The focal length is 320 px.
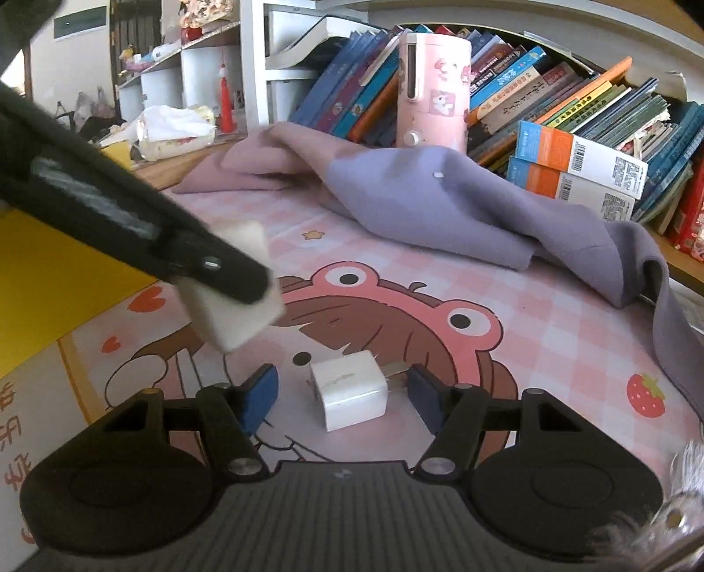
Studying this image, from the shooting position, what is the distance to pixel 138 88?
42.25 inches

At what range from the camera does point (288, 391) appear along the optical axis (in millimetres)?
161

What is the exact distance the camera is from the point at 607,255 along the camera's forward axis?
199mm

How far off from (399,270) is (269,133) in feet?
0.96

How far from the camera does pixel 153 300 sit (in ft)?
0.74

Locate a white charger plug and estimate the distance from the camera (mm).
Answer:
(350, 394), 130 mm

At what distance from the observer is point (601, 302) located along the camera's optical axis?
0.21 meters

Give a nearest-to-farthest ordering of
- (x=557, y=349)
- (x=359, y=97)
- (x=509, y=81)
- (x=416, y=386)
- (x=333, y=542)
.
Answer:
(x=333, y=542)
(x=416, y=386)
(x=557, y=349)
(x=509, y=81)
(x=359, y=97)

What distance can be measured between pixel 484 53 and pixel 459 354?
1.153 feet

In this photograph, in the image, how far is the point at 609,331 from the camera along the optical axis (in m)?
0.18

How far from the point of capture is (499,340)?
185 mm

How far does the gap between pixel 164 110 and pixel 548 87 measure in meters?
0.52

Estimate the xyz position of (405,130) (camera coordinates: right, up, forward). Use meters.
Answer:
(0.074, 0.183, 0.334)

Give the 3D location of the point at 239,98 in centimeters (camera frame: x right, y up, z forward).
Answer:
(-26.4, 51.4, 73.2)

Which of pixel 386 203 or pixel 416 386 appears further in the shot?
pixel 386 203

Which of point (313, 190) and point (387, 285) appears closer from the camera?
point (387, 285)

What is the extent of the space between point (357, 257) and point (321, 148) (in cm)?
13.7

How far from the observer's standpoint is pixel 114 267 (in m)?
0.21

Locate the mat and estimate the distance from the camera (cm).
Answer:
(506, 308), 20.9 cm

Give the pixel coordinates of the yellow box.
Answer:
(53, 282)

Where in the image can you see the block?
[238, 317]
